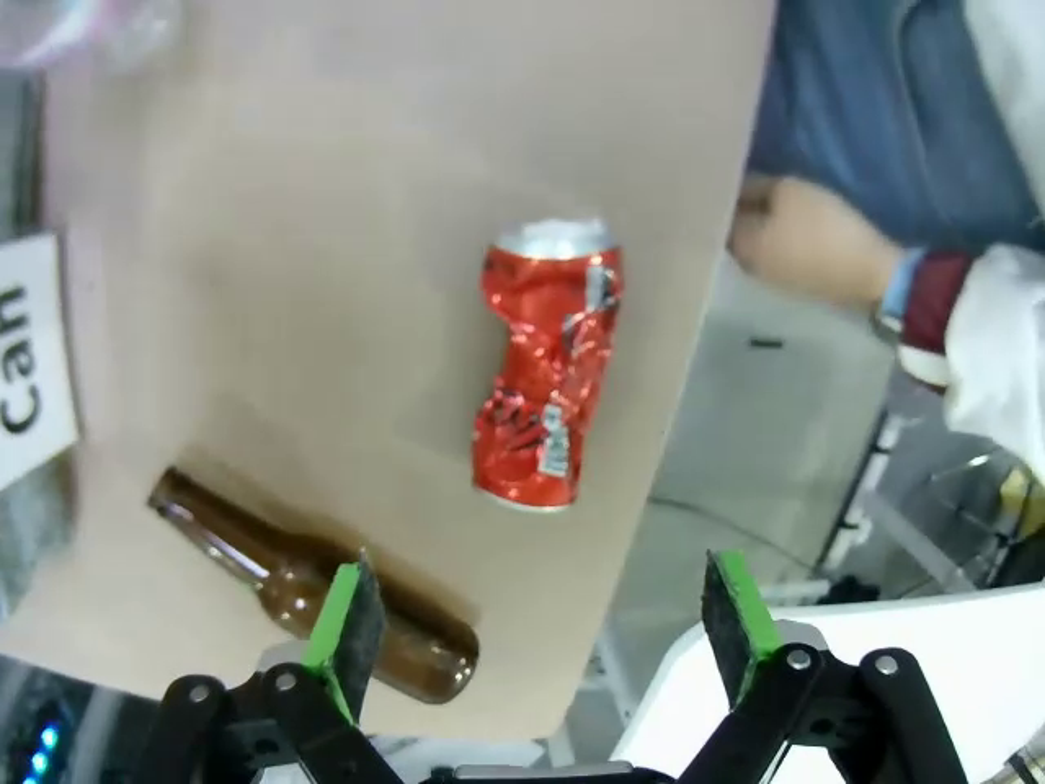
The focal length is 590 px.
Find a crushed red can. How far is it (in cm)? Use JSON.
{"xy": [552, 273], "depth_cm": 22.6}
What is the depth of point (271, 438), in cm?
28.0
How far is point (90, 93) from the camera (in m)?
0.198
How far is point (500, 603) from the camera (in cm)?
34.3
